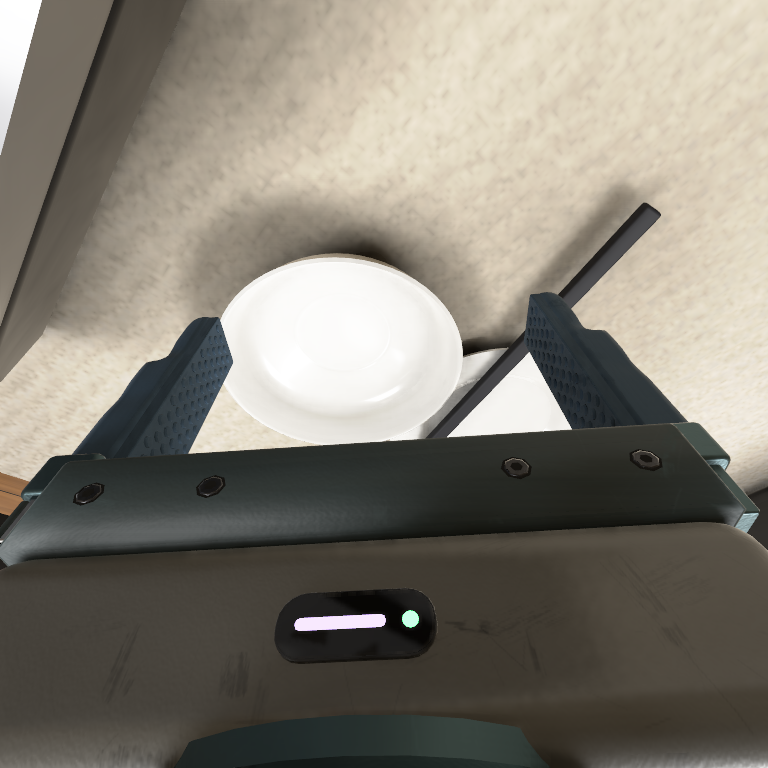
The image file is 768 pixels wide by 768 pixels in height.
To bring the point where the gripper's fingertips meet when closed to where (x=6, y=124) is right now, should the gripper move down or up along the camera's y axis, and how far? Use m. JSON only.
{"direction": "up", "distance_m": 0.046}

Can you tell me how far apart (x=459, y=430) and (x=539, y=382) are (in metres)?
0.084

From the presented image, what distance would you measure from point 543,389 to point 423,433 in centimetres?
10.9

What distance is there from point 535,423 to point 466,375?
99 mm

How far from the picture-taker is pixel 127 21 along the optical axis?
14.3cm

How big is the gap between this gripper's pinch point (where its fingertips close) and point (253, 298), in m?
0.138

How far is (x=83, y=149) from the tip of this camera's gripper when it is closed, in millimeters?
135

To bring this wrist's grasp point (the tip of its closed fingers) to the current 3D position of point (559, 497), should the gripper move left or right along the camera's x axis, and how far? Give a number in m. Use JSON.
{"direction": "right", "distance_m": 0.030}

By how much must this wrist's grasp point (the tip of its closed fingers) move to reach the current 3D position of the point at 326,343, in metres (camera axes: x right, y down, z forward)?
(-0.039, -0.009, 0.159)

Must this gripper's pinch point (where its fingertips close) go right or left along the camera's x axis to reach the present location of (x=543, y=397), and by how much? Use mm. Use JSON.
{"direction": "right", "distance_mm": 138}

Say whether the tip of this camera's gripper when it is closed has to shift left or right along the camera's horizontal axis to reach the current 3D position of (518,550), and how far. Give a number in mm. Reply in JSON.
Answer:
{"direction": "right", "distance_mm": 21}

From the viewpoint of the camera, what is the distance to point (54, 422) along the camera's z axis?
378mm

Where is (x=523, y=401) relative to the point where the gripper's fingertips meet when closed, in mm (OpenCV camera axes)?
(122, 35, 212)

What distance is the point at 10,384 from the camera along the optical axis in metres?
0.347

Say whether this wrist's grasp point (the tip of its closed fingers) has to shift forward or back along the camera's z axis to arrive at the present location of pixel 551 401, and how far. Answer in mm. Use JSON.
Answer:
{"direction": "forward", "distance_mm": 211}

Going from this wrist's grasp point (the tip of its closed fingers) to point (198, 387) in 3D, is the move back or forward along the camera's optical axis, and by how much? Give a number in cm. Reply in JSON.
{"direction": "back", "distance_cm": 2.5}

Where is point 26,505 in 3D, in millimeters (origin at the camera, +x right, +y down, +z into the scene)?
(-71, 24, 87)

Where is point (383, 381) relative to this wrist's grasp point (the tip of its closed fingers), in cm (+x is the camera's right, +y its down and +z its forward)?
(0.3, 1.8, 17.9)

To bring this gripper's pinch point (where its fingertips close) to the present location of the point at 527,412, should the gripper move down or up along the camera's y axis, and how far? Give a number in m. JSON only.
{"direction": "down", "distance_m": 0.045}

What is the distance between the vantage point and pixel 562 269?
0.966 ft
